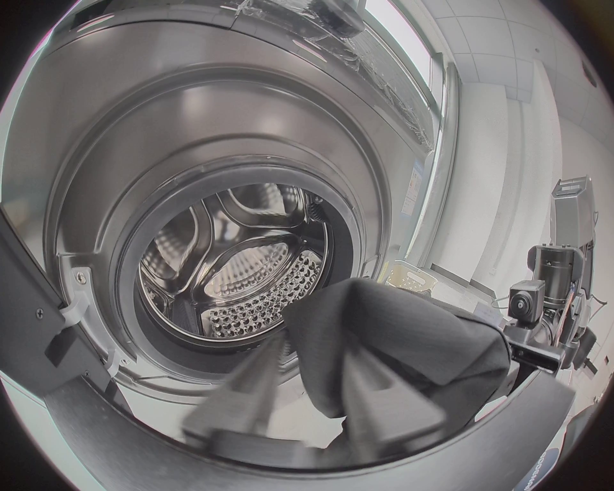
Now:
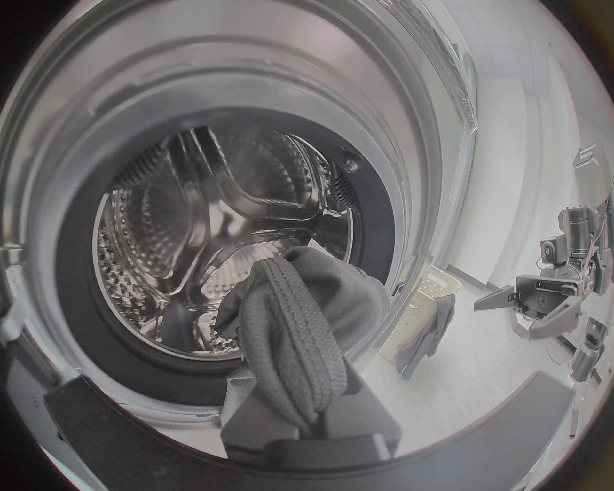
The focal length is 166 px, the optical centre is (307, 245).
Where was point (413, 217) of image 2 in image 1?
[369, 228]
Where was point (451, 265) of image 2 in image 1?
[434, 264]
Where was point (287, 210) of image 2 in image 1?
[277, 219]
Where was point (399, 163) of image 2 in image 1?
[351, 195]
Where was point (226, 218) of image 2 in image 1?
[224, 226]
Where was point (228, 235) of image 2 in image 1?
[225, 240]
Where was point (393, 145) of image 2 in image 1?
[346, 184]
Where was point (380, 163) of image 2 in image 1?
[334, 200]
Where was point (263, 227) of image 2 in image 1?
[257, 234]
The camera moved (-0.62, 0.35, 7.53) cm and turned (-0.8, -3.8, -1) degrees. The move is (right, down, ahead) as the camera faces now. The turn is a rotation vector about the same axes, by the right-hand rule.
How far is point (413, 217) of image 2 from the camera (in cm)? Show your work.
In image 1: (369, 228)
Lens distortion: too large to triangulate
Estimated depth ≈ 16.6 cm
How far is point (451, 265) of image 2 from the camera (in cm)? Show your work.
In image 1: (434, 264)
Lens distortion: too large to triangulate
Estimated depth ≈ 163.8 cm
